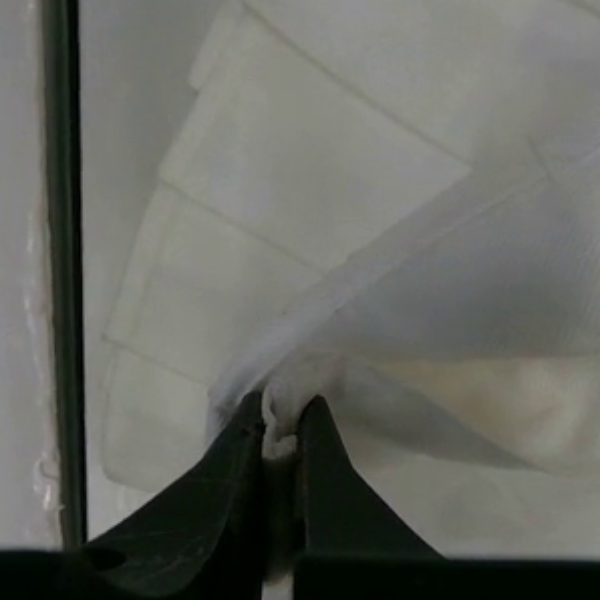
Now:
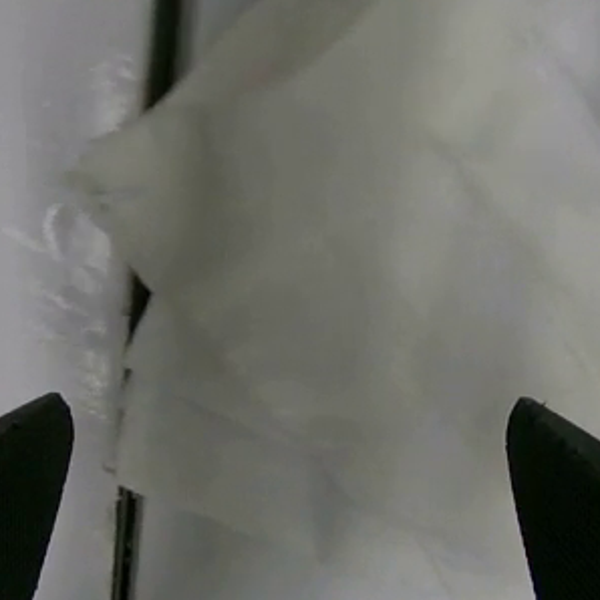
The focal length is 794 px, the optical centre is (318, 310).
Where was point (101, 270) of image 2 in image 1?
[23, 272]
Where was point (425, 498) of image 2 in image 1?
hidden
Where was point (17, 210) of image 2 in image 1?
out of view
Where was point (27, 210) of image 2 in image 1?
out of view
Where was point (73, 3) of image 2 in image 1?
out of view
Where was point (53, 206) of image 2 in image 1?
out of view
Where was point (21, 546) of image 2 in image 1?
on the gripper
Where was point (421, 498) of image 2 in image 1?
hidden
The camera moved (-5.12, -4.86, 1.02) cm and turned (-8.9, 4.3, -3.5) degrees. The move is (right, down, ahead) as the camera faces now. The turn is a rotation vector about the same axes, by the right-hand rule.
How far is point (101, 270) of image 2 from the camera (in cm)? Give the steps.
Match in image 1: (23, 272)
Lens distortion: small
With the camera's turn undone = (23, 272) rotated by (8.9, -4.3, 3.5) degrees = (-47, 122)
Parallax in x = -47 − 101 = -148 px
Pixels from centre = -47 − 318 = -365 px
Depth = (focal length × move right − pixels from centre × move ahead) / parallax = (794 × (-5.12) − (-365) × 1.02) / (-148) = (-4065.28 − (-372.3)) / (-148) = -3692.98 / (-148) = 25.0 cm
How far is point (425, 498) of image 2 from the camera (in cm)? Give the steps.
Match in image 1: hidden, so can't triangulate
Depth ≈ 27.6 cm
